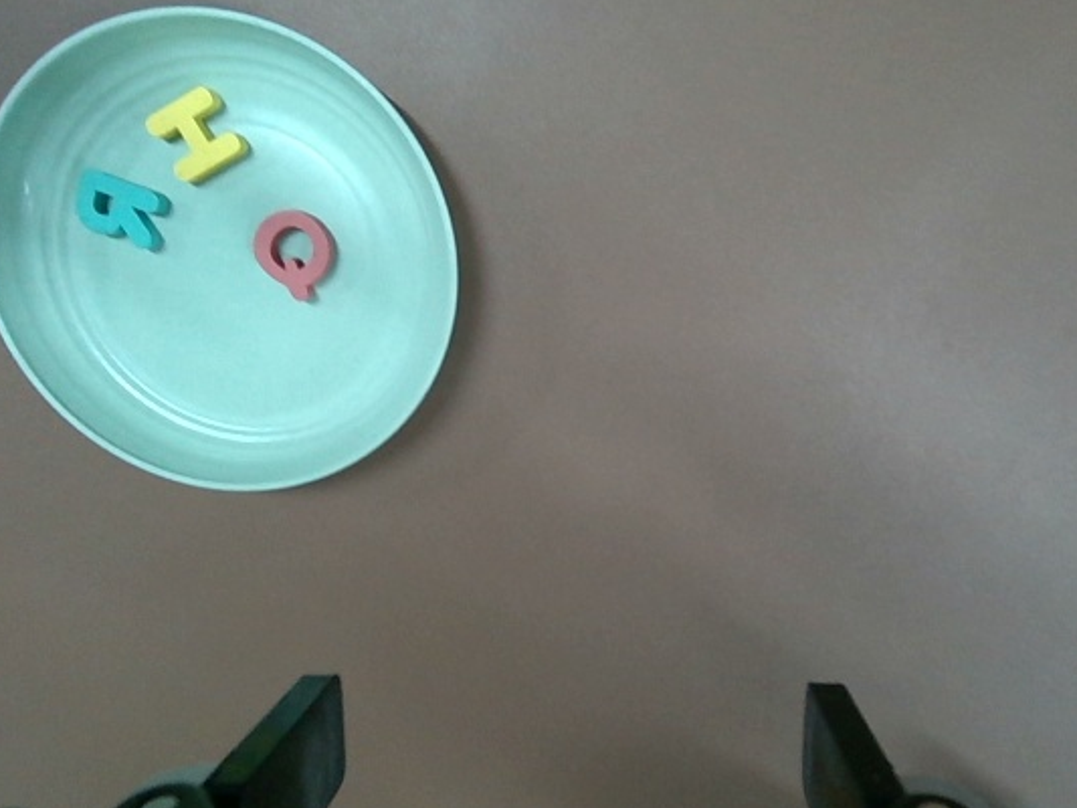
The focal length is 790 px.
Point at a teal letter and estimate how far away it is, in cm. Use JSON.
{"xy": [124, 205], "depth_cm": 33.5}
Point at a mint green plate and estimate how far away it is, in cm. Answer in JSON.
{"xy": [235, 374], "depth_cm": 36.0}
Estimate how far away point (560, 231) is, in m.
0.36
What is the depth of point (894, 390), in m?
0.38
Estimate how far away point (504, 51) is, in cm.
33.6
